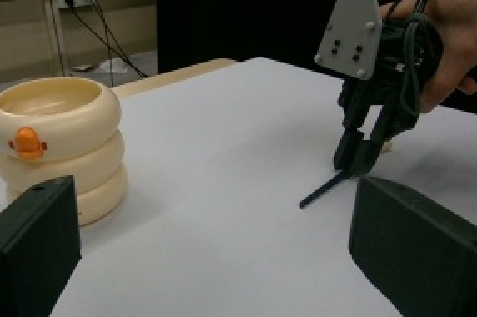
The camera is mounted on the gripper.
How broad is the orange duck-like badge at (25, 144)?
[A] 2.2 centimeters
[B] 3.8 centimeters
A
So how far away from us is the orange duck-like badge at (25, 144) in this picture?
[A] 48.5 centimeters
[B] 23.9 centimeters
B
